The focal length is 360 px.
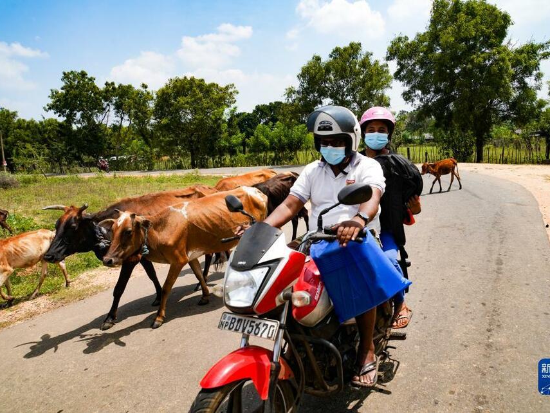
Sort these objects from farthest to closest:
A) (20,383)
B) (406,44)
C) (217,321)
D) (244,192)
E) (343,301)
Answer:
(406,44) > (244,192) > (217,321) > (20,383) > (343,301)

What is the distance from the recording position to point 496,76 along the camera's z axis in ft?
83.3

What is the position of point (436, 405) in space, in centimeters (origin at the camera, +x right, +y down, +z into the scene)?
(125, 154, 279)

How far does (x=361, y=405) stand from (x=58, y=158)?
5108cm

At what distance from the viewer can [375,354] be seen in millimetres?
2965

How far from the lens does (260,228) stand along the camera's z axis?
2.32 m

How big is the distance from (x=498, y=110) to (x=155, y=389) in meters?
32.2

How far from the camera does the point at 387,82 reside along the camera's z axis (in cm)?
3146

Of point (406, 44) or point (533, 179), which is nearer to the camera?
point (533, 179)

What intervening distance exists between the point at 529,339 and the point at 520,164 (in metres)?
27.0

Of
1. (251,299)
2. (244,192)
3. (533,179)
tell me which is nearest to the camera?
(251,299)

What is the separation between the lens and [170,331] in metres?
4.51

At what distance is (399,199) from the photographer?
352cm

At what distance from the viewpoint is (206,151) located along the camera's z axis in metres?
40.7

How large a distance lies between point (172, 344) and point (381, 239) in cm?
262

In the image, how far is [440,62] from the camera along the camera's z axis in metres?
27.3

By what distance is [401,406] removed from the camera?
9.27 ft

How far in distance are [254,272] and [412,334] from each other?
252 centimetres

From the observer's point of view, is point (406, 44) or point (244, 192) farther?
point (406, 44)

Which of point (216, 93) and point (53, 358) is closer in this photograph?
point (53, 358)

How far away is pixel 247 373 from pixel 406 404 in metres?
1.55

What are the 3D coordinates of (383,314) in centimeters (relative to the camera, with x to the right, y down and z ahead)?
(94, 93, 313)

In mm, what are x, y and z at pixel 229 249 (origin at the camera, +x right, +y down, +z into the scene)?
(-754, 713, 6032)
